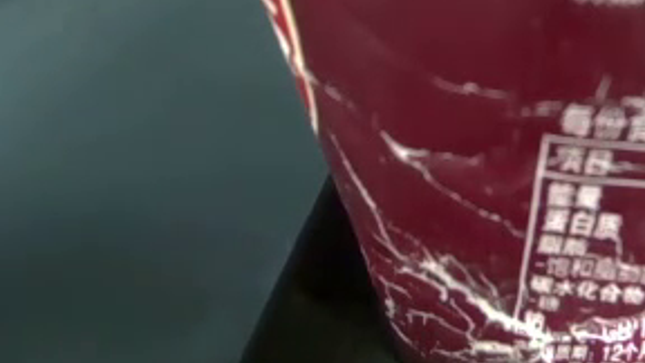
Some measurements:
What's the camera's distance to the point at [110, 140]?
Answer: About 10.9 inches.
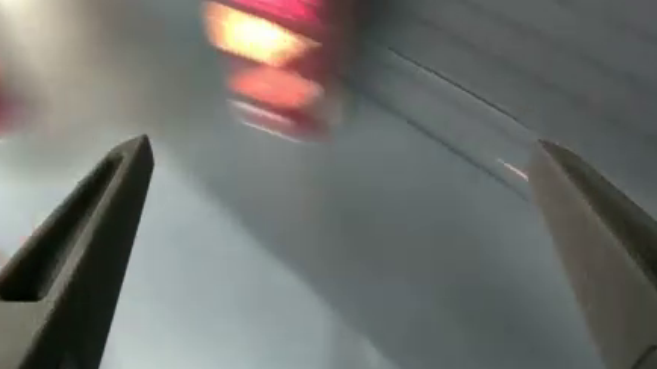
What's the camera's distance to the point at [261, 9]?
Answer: About 11.6 inches.
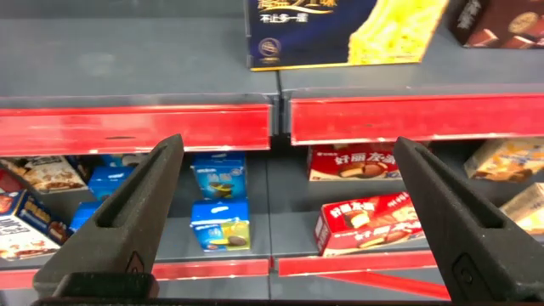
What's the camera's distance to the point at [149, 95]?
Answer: About 8.9 inches.
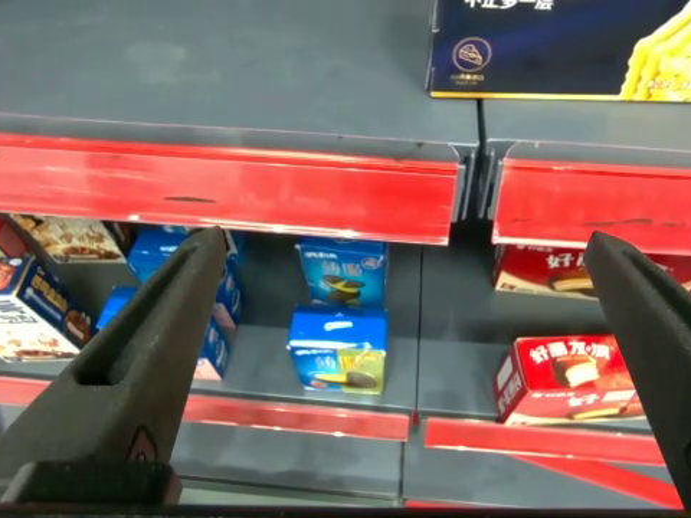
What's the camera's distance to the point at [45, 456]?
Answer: About 2.6 inches.
